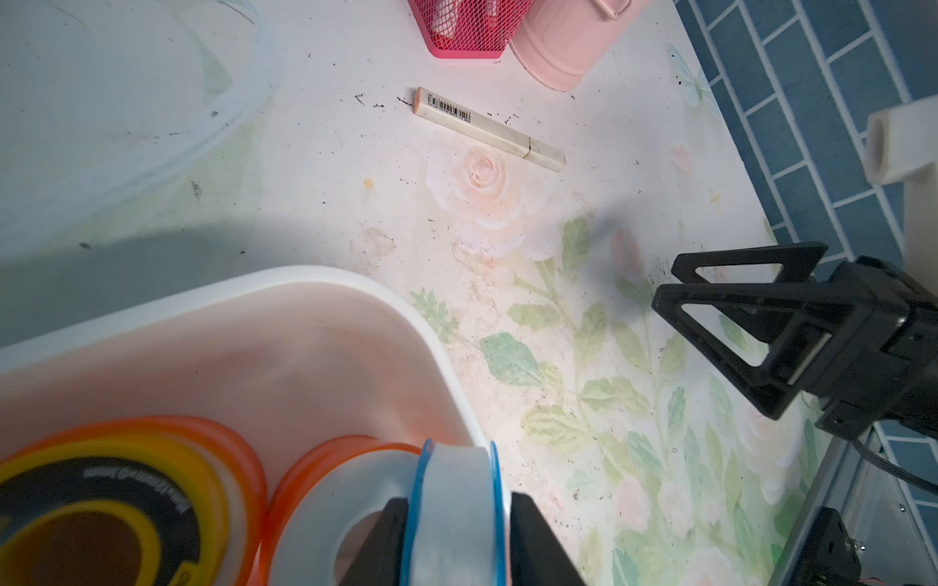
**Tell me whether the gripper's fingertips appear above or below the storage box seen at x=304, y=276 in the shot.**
below

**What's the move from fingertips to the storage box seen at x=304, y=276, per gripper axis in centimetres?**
left by 5 / up by 5 / forward by 4

